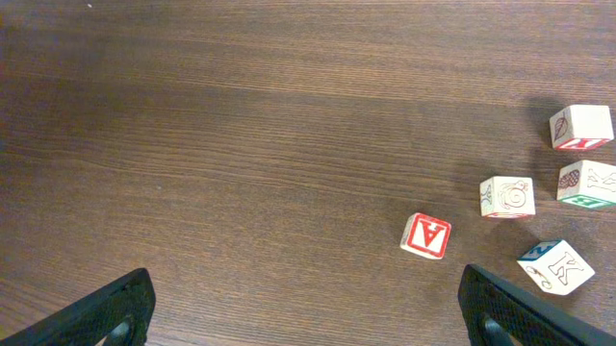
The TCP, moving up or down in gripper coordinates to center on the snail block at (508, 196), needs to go 6 cm down.
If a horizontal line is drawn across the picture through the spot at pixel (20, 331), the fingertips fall above it.
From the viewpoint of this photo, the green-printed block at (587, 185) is 25 cm away.
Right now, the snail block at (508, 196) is 23 cm from the gripper tips.
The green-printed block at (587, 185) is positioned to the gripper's right.
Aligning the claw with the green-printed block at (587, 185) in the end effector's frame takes 23 cm right and 5 cm down.
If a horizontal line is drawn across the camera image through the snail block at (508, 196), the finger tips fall below it.
